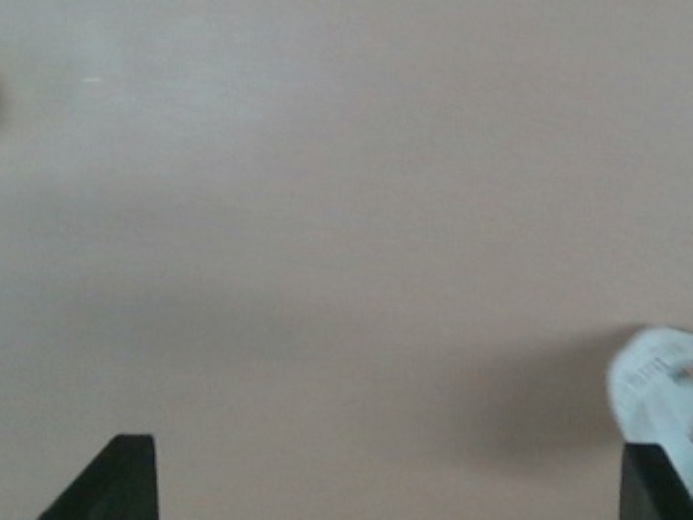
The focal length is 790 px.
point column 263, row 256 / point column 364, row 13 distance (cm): 17.9
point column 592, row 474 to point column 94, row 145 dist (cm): 40.9
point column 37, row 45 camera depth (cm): 57.3
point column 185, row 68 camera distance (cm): 54.9
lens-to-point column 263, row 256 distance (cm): 55.4
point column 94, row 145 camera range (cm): 57.3
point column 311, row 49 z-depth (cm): 52.6
